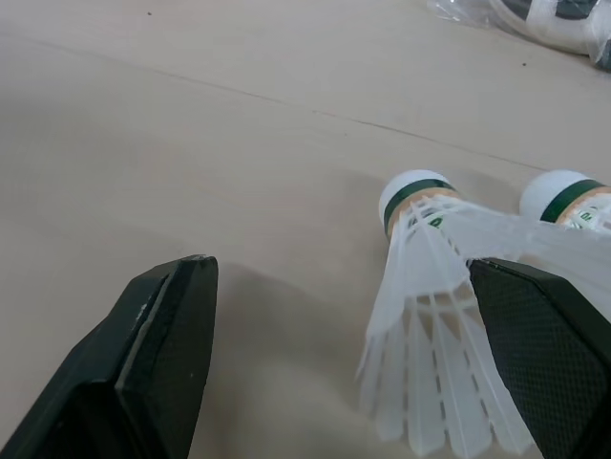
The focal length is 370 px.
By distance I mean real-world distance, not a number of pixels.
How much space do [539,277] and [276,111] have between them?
0.146 metres

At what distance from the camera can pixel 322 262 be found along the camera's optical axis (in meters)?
0.130

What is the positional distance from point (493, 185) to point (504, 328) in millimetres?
107

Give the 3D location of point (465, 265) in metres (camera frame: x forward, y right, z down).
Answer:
(0.110, 0.047, 0.010)

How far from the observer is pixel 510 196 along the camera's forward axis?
16.8 cm

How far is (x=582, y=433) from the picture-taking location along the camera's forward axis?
0.060 meters

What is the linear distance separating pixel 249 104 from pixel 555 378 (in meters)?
0.168

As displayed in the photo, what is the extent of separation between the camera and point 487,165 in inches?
7.12

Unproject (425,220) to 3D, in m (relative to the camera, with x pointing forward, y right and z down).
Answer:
(0.119, 0.038, -0.003)

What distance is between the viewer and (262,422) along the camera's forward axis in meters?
0.091

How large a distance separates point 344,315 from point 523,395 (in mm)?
55

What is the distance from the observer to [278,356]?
0.105 m

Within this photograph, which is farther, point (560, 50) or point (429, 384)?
point (560, 50)

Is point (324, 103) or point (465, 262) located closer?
point (465, 262)

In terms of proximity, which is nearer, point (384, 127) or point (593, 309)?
point (593, 309)

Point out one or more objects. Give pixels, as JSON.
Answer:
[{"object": "white feather shuttlecock", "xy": [424, 296]}]

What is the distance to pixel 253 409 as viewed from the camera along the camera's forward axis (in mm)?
93

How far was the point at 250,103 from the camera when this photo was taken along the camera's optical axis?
189mm
